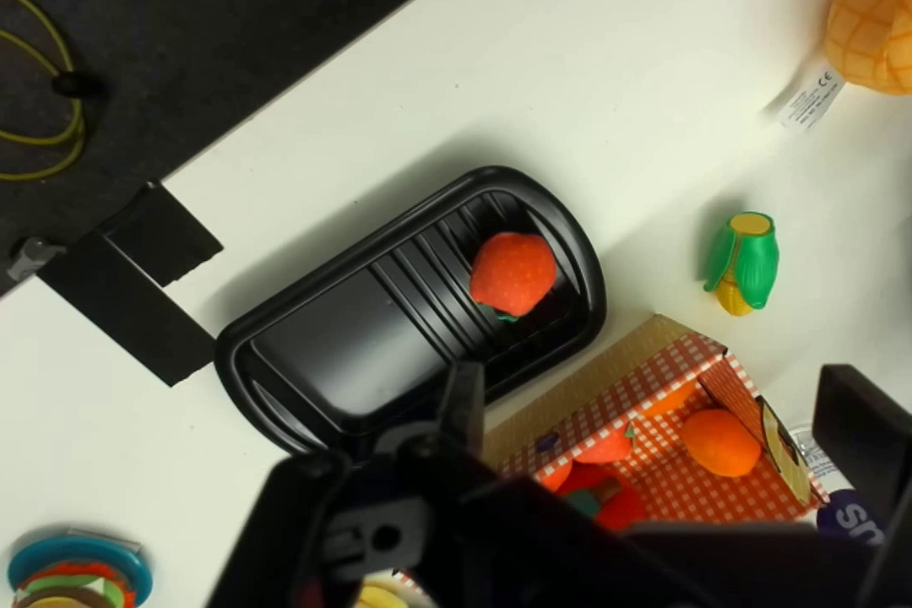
Q1. If someone viewed this photo upside down, would the red strawberry-like fruit at column 514, row 273 look higher than the orange at column 721, row 442 to them?
A1. No.

Q2. If I want a cropped picture showing the orange at column 721, row 442 without the red strawberry-like fruit at column 514, row 273, should I cut from the left or right side?
A2. Left.

Q3. If this photo were rotated a full 360 degrees, would the orange at column 721, row 442 end up to the right or left of the red strawberry-like fruit at column 514, row 273?
A3. Right.

